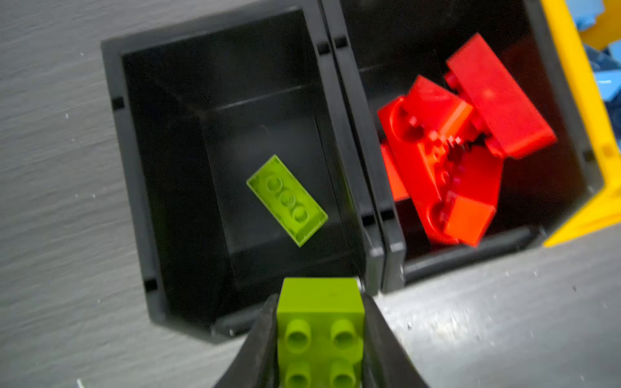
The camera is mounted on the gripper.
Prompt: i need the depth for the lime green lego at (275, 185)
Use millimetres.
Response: 174 mm

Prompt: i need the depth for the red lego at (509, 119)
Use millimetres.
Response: 114 mm

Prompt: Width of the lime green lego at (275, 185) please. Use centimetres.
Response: 3.2 cm

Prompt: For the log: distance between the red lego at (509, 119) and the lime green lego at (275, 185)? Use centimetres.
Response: 15.1 cm

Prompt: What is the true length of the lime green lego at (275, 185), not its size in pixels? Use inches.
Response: 2.6 in

